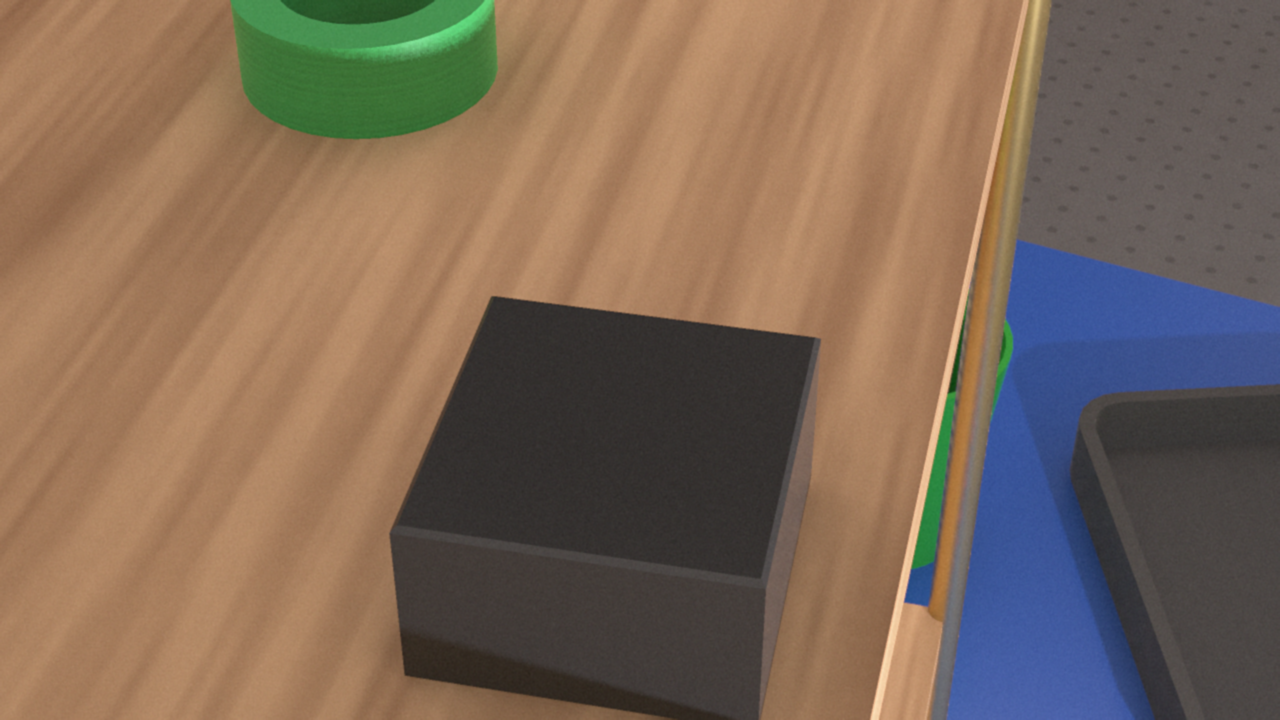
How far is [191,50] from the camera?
15.63 inches

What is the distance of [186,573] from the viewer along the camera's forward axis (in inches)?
11.32

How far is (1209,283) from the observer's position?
2.295m

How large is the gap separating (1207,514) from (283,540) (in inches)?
27.90

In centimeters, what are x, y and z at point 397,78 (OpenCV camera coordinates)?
(-4.3, -5.0, 36.6)

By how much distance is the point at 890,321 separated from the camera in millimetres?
332

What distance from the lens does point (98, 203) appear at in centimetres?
35.7

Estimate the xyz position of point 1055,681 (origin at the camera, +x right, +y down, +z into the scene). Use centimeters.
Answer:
(17.4, 13.5, 85.5)

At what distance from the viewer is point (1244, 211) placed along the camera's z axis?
2.402 meters

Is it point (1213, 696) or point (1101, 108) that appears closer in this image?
point (1213, 696)

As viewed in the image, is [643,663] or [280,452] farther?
[280,452]

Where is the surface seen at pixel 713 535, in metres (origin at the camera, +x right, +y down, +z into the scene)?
(0.009, 0.022, 0.254)

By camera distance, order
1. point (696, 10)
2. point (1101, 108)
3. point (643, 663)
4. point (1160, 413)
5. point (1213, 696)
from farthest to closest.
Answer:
point (1101, 108) > point (1160, 413) > point (1213, 696) > point (696, 10) > point (643, 663)

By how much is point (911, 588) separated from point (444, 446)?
0.653 metres

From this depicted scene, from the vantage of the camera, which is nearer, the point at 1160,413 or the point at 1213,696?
the point at 1213,696

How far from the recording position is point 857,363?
324 mm

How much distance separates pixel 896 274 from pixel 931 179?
1.16 inches

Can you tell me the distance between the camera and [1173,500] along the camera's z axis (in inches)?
36.85

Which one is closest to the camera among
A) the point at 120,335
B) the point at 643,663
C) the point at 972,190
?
the point at 643,663

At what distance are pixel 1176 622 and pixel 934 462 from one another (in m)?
0.130

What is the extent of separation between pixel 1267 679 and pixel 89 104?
2.041 feet

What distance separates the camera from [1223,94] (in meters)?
2.601

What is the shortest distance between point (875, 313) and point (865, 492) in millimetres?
43
